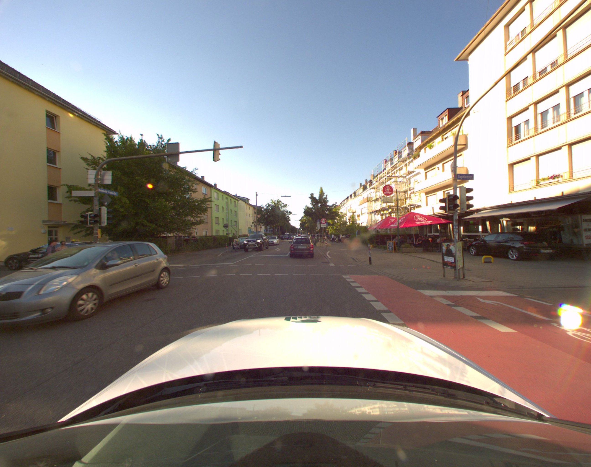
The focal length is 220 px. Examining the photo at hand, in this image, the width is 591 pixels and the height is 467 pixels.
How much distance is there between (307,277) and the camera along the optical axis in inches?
310

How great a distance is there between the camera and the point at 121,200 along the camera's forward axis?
1510 cm

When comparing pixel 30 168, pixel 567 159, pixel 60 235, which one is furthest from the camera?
pixel 60 235

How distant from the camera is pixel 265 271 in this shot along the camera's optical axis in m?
9.25

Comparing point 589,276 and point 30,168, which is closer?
point 589,276

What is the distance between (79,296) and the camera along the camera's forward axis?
4374mm

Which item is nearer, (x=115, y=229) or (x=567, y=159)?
(x=567, y=159)

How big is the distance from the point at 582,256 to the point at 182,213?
24910 millimetres

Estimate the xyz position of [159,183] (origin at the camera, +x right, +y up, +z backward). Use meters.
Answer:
(-11.44, 3.92, -18.05)

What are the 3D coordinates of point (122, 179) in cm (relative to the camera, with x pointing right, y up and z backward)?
(-1306, 383, -1632)

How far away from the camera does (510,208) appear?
478 inches

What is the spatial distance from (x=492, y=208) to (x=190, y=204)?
74.1 feet

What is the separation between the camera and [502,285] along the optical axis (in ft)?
21.2

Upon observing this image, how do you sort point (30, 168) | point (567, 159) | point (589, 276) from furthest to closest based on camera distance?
point (30, 168) → point (567, 159) → point (589, 276)

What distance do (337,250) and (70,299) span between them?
18680 mm

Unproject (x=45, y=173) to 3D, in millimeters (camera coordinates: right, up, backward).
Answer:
(-18681, 4236, -16250)

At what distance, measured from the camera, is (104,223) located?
10.3 m

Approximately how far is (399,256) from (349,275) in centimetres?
670

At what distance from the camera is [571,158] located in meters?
10.5

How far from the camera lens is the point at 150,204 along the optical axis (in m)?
16.2

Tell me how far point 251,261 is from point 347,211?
193 feet

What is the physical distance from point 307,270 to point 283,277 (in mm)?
2062

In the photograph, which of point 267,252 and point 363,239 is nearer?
point 267,252
